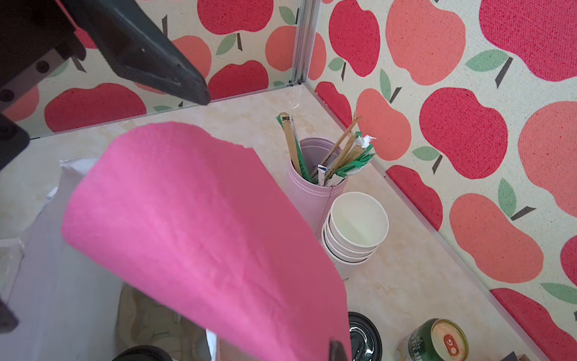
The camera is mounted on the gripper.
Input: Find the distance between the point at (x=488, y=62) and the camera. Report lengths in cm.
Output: 45.1 centimetres
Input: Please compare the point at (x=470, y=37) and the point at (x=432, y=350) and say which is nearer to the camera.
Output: the point at (x=432, y=350)
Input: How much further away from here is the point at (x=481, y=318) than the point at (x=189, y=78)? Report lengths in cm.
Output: 36.3 centimetres
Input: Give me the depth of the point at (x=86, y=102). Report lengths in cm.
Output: 69.5 centimetres
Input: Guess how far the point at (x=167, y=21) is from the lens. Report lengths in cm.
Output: 65.8 centimetres
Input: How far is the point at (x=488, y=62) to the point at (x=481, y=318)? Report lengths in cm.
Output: 42.9 centimetres
